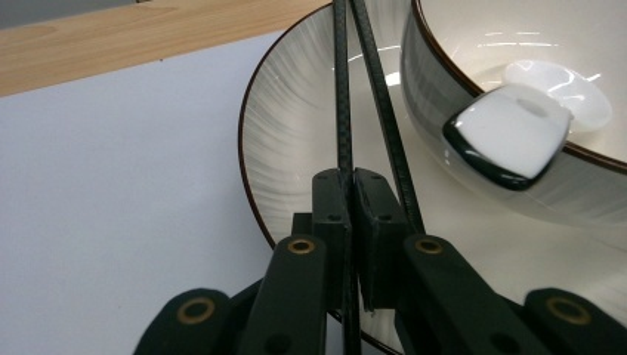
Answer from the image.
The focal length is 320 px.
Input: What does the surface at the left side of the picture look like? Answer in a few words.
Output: Plain white, with wood beyond it
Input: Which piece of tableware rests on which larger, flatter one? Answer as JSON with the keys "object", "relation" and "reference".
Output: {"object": "bowl", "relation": "on", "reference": "plate"}
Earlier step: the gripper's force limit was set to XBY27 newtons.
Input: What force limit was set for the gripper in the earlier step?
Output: The gripper's force limit was set to XBY27 newtons.
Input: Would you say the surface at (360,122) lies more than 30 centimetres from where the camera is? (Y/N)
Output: N.
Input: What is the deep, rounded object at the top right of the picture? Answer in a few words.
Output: A bowl with a brown rim
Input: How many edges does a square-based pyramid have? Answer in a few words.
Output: Eight edges
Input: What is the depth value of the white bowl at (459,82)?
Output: 8 centimetres.
